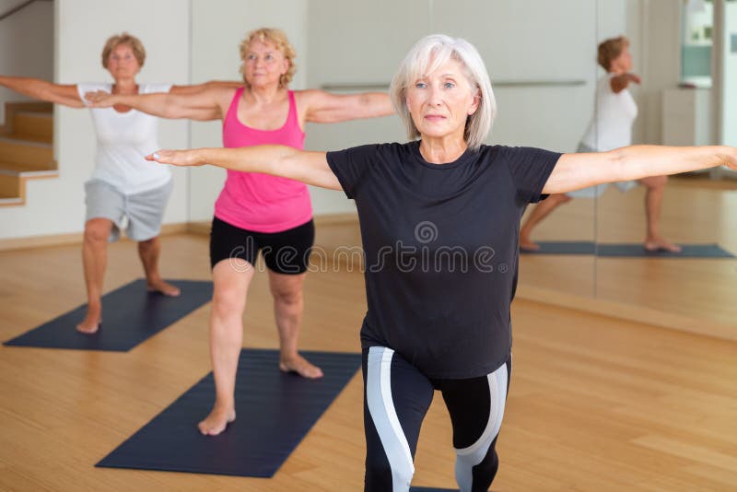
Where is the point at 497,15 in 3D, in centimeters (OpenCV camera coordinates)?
(69, -123, 543)

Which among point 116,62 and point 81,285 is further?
point 81,285

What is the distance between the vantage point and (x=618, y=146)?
5.04 m

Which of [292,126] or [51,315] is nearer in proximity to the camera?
[292,126]

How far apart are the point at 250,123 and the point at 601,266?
2428 millimetres

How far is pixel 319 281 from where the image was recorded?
19.4 feet

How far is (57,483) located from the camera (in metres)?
2.93

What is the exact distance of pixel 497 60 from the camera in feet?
17.9

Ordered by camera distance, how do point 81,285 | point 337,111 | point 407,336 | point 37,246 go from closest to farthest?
point 407,336 → point 337,111 → point 81,285 → point 37,246

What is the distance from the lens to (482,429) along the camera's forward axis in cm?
234

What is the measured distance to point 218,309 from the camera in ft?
11.1

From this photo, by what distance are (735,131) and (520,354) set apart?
139 centimetres

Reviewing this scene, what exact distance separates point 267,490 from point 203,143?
16.4 feet

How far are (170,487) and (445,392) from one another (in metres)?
1.04

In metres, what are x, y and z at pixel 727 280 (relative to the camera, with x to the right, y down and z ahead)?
(1.66, 0.16, 4.71)

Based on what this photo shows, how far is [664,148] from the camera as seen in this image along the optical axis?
2.15 meters

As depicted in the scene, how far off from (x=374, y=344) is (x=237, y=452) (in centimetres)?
115

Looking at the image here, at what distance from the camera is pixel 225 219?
347 centimetres

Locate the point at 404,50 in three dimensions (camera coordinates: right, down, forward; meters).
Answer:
(0.21, -1.14, 5.94)

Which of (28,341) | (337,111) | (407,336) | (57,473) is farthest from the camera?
(28,341)

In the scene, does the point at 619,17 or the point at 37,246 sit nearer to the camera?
the point at 619,17

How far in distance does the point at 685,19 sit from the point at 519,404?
2.06 meters

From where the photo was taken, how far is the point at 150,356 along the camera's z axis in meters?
4.34
